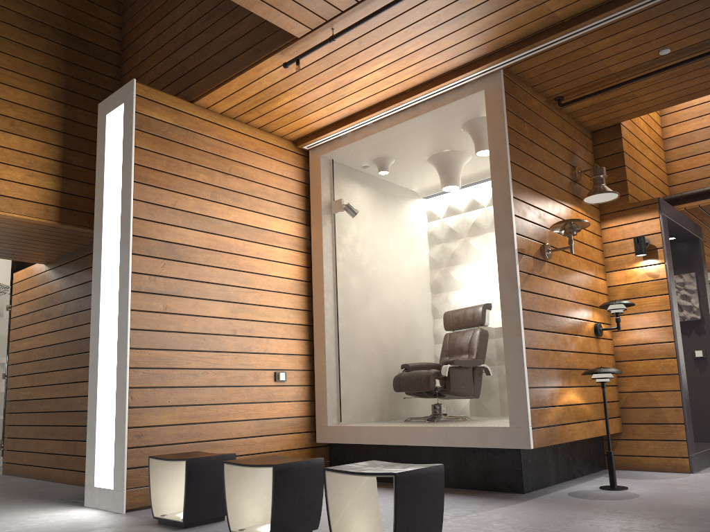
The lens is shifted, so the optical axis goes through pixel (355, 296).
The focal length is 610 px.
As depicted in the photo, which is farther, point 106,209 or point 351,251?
point 351,251

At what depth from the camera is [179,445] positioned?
14.4ft

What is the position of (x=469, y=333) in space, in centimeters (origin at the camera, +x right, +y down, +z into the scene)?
(108, 35, 581)

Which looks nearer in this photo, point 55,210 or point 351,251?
point 55,210

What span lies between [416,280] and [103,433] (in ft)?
11.4

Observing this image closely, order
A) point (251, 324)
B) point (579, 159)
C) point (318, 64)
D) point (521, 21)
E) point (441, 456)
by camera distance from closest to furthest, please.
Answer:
point (521, 21) < point (318, 64) < point (441, 456) < point (251, 324) < point (579, 159)

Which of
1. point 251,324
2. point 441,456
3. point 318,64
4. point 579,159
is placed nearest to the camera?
point 318,64

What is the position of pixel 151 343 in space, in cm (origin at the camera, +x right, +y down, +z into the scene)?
(-144, 33, 435)

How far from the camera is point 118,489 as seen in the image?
410cm

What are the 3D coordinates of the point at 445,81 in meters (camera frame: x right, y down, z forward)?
(0.68, -1.61, 4.59)

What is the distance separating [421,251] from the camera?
6693 millimetres

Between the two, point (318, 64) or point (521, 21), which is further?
point (318, 64)

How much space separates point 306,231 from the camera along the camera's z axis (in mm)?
5673

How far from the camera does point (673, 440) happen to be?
5.06 metres

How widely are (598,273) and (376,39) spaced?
282 centimetres

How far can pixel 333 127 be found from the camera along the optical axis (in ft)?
17.6

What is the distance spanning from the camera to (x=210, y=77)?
187 inches

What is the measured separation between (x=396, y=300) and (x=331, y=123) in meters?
1.89

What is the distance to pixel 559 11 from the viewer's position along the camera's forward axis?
3882 millimetres

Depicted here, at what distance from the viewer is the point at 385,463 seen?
2910 mm

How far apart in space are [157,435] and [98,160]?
2.19 m

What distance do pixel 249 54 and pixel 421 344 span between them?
3366 mm

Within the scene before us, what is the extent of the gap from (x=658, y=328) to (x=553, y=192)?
151 centimetres
